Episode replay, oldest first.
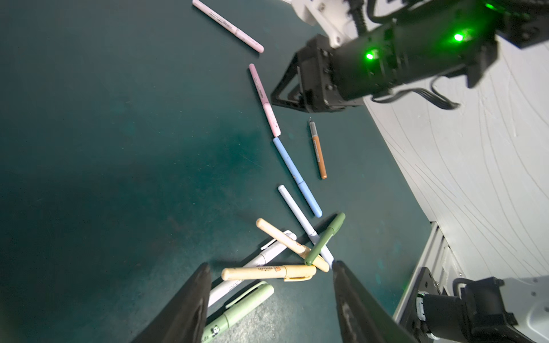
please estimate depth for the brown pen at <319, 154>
36.3 cm
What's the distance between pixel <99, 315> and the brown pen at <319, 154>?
33.5 cm
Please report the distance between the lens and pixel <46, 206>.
15.3 cm
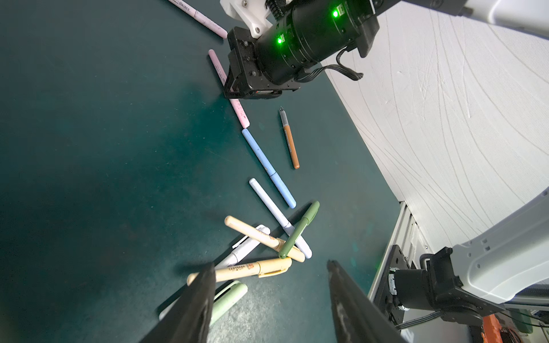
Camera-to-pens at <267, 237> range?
23.5 cm
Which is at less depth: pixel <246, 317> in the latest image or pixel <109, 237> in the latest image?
pixel <109, 237> in the latest image
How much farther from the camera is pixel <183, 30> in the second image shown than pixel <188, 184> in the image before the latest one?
8.8 cm
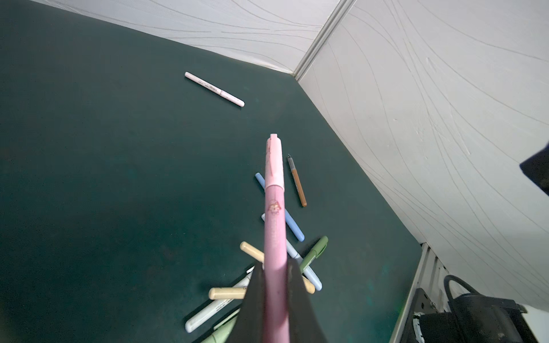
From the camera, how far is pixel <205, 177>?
30.7 cm
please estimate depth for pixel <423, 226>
59.2 cm
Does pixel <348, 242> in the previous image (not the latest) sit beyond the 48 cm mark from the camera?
no
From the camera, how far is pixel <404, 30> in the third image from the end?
15.3 cm
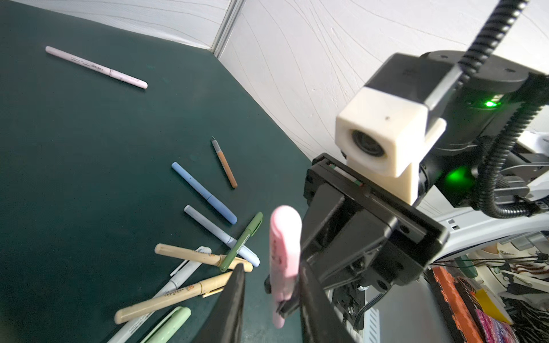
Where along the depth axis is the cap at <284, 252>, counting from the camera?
7.9 cm
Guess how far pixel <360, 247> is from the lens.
11.7 cm
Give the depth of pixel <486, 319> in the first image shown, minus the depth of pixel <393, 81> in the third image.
-32.5 cm
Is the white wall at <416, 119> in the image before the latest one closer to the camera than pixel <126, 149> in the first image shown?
no
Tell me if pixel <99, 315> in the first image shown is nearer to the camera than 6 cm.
no
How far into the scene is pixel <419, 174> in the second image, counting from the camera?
57.5 cm
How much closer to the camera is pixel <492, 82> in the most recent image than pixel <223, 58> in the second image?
21.9 cm
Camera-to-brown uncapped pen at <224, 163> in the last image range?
38.9 cm
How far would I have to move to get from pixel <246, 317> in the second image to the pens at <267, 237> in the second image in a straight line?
8.1 cm
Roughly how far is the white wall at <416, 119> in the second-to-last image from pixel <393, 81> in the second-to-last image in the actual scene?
13.0 cm
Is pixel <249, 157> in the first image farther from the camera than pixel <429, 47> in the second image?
no
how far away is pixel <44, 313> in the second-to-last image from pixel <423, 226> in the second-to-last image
79.1 cm
